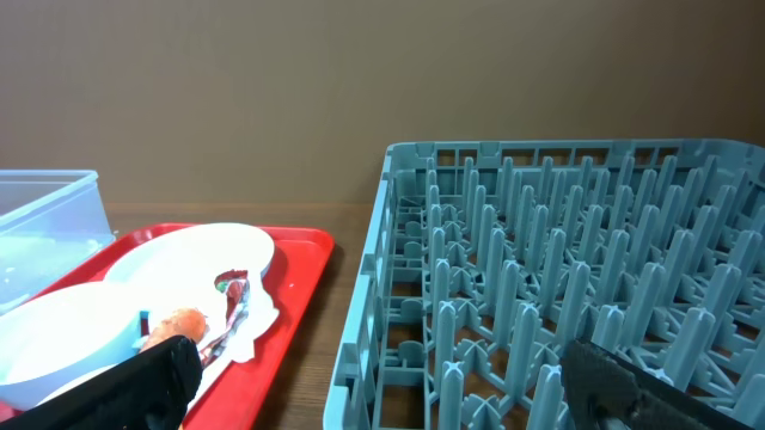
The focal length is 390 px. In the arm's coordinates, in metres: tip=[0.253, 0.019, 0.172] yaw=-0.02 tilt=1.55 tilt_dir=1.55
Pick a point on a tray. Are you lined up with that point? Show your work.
Tray: at (300, 281)
Spot straight below the gripper: below the picture
Offset right in the picture ≈ -0.097 m
Offset up in the picture ≈ 0.294 m
Picture right, in the arm's axes = (cos(yaw), sin(yaw)) = (cos(-0.02), sin(-0.02)) = (1.000, -0.020)
Picture up, in the arm's axes = (-sin(yaw), cos(yaw)) = (0.020, 1.000)
Move = offset right × picture right + offset up × picture up = -0.097 × (1.000, -0.020) + 0.294 × (0.020, 1.000) = (-0.091, 0.296) m
Goal = tip + move = (0.253, 0.019) + (-0.091, 0.296) = (0.162, 0.315) m
Distance to move = √((-0.091)² + 0.296²) = 0.310 m
Lined up (within 0.02 m)? 0.310 ≥ 0.02, so no
